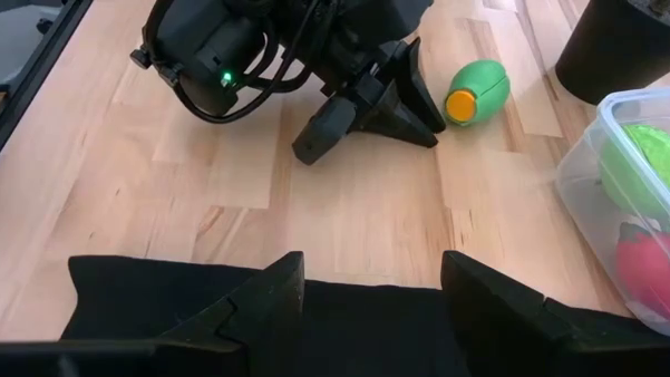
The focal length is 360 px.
- Putting the red fruit at (x=654, y=279) and the light green toy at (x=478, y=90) in a lunchbox without changing their sideways order in the image, on which side does the light green toy end up: left or right? Return JSON.
- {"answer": "left"}
- Swiping on a touchscreen showing this image from the light green toy straight over to the red fruit at (x=654, y=279), would the swipe go left or right? Return JSON.
- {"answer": "right"}
- Suppose the image is mirrored top-to-bottom; is the light green toy then positioned higher in it than the red fruit at (x=654, y=279)? Return JSON.
- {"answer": "no"}
